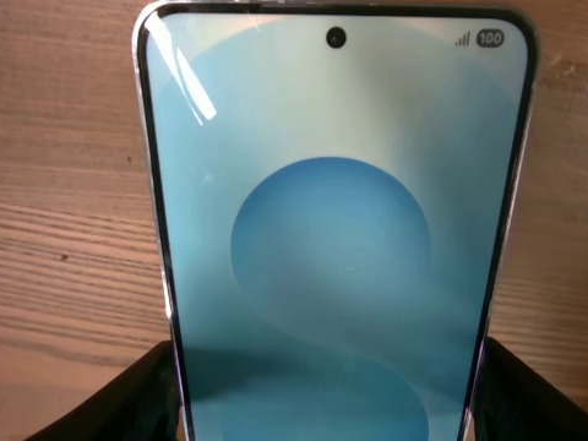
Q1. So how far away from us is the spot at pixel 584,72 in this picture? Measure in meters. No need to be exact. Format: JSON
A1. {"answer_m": 0.20}

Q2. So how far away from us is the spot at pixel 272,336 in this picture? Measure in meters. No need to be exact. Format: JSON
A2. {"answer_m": 0.08}

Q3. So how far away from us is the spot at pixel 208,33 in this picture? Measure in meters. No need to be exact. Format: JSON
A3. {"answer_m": 0.07}

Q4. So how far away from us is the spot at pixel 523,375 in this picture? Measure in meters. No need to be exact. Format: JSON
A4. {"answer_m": 0.07}

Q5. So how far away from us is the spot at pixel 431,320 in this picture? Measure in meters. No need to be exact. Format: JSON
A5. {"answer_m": 0.08}

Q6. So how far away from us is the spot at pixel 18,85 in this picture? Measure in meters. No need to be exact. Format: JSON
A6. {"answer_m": 0.21}

